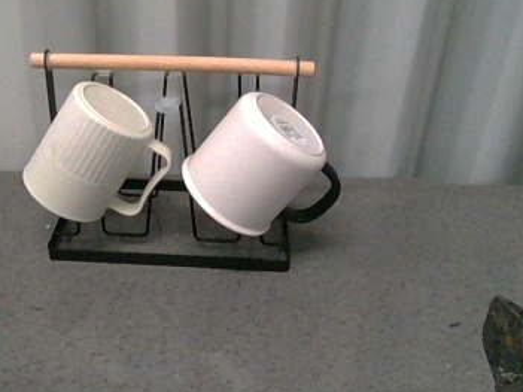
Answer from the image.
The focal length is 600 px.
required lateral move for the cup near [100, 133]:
left
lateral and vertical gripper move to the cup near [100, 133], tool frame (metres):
left 0.07, down 0.13
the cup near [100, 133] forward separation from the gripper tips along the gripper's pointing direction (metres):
0.35
